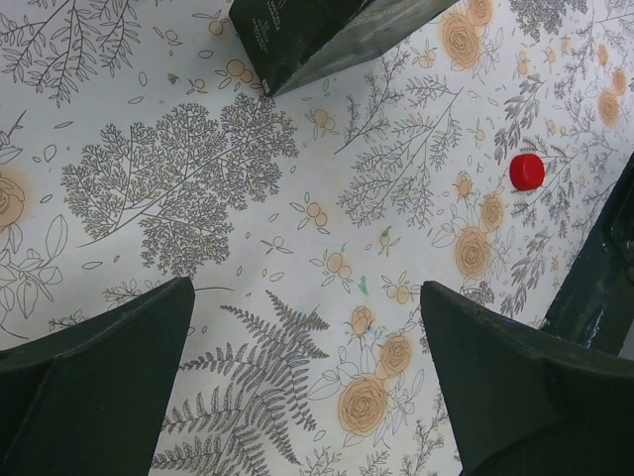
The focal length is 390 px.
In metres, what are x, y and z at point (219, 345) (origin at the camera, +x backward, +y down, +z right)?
(-0.219, 0.059, -0.051)

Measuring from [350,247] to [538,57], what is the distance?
27.4 centimetres

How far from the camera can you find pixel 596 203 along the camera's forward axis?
15.58 inches

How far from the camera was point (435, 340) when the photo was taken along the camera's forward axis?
0.436 ft

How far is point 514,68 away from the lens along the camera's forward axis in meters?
0.34

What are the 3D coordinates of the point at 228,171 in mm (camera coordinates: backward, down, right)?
(-224, -41, -47)

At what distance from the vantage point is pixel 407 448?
0.28m

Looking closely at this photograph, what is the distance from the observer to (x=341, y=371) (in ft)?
0.83

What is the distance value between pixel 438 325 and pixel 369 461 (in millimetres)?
181

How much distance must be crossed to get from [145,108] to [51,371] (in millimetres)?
168

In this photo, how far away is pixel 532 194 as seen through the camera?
0.35 meters

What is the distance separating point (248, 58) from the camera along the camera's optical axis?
0.23m

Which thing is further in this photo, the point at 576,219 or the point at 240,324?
the point at 576,219

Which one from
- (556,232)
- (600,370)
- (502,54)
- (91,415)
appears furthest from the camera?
(556,232)

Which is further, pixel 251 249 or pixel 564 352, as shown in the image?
pixel 251 249

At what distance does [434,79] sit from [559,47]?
0.18m

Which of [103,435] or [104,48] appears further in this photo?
[104,48]

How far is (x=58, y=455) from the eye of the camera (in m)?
0.07

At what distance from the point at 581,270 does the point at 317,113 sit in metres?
0.32

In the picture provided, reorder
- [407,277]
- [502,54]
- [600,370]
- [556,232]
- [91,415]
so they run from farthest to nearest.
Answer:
[556,232] > [502,54] > [407,277] > [91,415] > [600,370]

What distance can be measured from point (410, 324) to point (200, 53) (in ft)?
0.73

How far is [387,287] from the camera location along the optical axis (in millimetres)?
272

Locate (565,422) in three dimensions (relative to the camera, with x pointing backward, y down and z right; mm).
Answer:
(-68, 32, 45)
